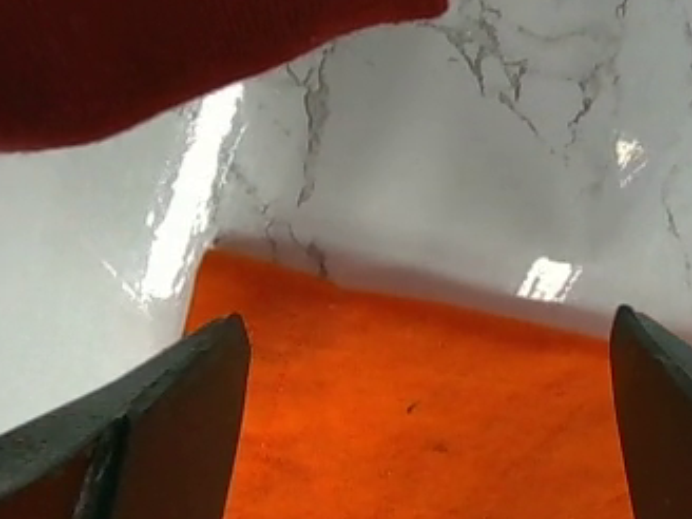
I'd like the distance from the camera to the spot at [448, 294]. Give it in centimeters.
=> about 16.7 centimeters
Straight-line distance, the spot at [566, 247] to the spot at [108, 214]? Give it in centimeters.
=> about 9.0 centimeters
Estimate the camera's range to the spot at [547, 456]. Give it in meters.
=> about 0.180 meters
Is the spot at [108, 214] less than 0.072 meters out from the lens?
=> no
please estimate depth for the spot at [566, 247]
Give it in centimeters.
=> about 16.0 centimeters
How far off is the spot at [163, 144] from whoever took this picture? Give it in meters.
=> about 0.159 meters
